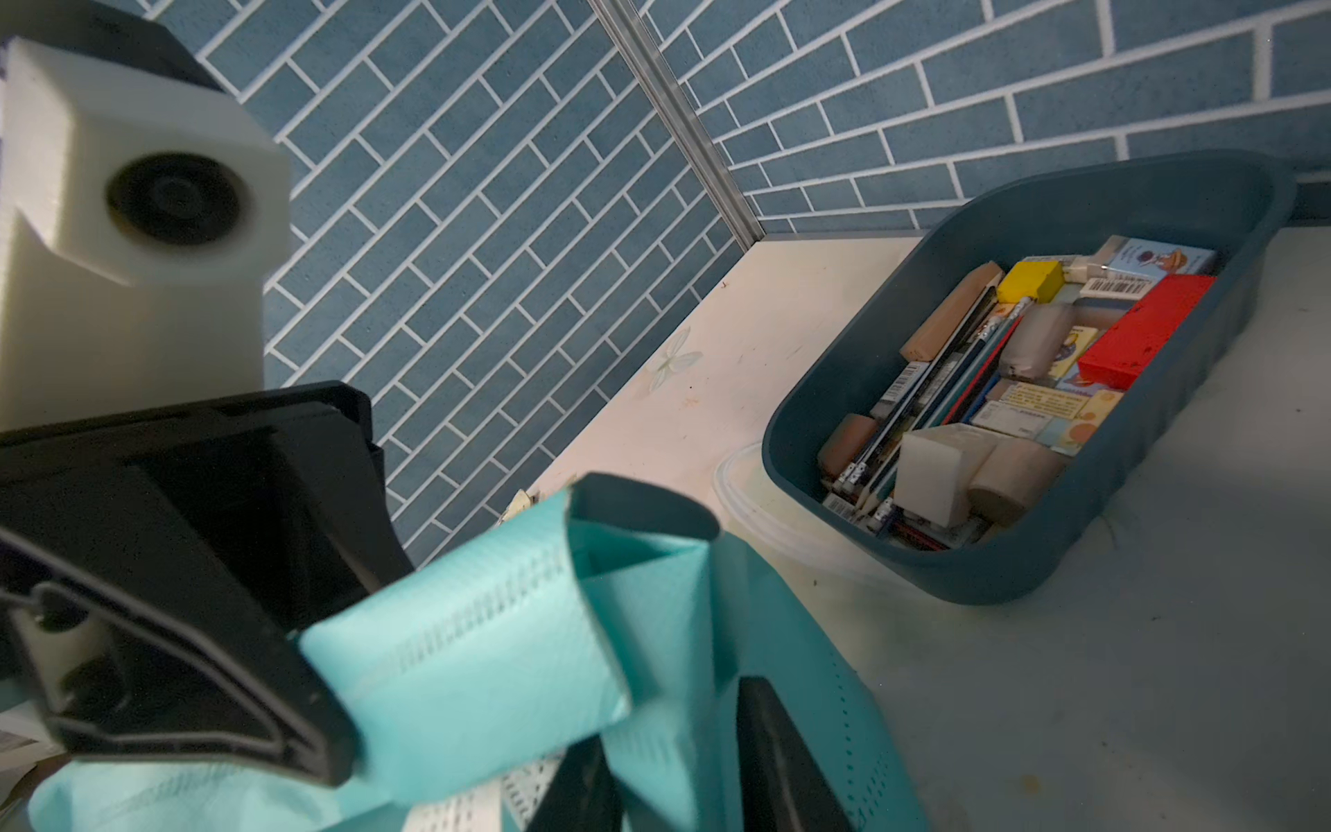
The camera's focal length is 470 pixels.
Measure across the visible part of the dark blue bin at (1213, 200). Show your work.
Physical span ≈ 17.7 cm
Opposite edges: (922, 240), (1163, 431)
Apparent span = √((1163 − 922)² + (431 − 240)²) = 308 px
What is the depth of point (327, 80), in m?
0.536
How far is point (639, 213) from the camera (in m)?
0.713
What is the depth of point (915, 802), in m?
0.192
